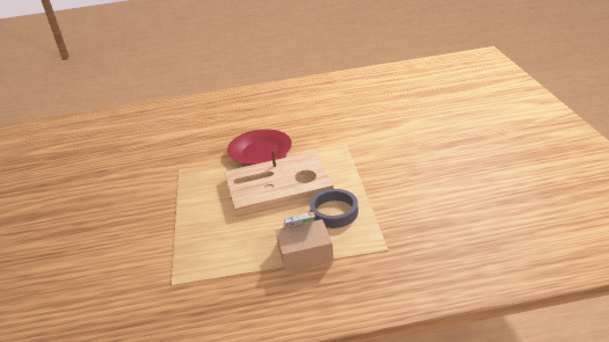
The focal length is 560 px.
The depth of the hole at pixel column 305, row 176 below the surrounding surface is 0.8 inches.
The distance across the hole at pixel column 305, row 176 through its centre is 1.8 inches.
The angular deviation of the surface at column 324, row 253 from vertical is 0 degrees.
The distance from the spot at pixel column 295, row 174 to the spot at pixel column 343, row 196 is 4.9 inches.
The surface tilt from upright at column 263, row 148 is 90 degrees.
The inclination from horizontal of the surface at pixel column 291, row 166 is 0 degrees.
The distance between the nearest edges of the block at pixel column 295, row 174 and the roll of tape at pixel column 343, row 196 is 0.4 inches.
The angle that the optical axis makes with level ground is 35 degrees.
